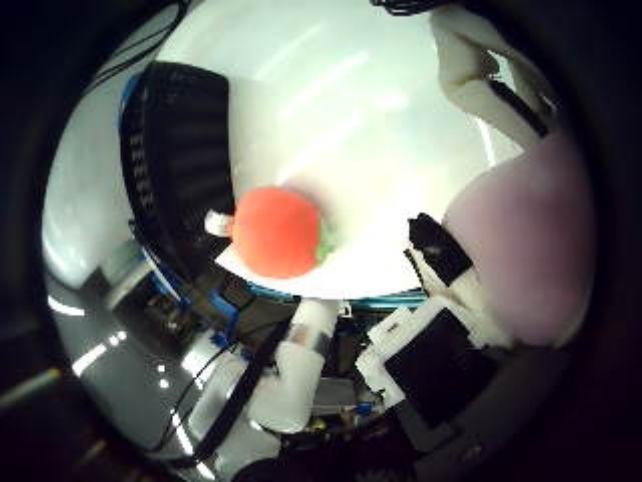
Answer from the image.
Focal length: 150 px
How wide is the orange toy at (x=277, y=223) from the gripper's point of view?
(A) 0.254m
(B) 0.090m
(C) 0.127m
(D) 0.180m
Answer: (B) 0.090m
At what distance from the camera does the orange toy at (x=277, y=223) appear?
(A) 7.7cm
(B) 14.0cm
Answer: (B) 14.0cm
